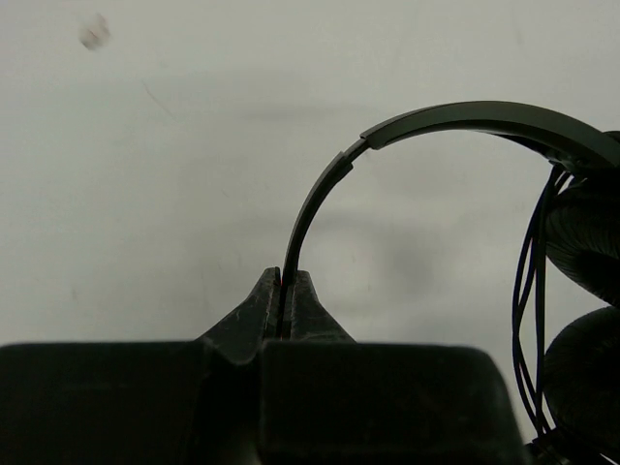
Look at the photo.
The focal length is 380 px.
**At which pixel can you see a thin black headband, and how far away, in cm? Not visible? Then just say "NOT_FOUND".**
465,116, 11.2 centimetres

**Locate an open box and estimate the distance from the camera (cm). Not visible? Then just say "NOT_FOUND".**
NOT_FOUND

**Measure how far the spot at pixel 403,186 and the spot at pixel 315,268 are from each other. Use cm.**
Straight line: 10.3 centimetres.

**Less than 15 centimetres between the lens and the spot at pixel 45,65?**
Nope

